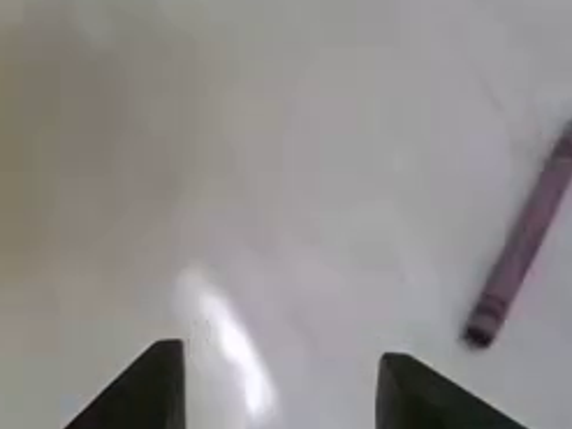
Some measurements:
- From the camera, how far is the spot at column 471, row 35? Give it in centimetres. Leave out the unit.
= 27.4
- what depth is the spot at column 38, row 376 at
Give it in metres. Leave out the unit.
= 0.193
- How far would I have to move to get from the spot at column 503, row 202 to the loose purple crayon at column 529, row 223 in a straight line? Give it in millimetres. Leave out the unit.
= 13
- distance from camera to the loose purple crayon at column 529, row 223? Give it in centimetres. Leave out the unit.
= 23.8
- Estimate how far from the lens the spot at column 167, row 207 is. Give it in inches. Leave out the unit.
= 8.7
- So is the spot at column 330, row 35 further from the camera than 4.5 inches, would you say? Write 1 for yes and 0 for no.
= 1
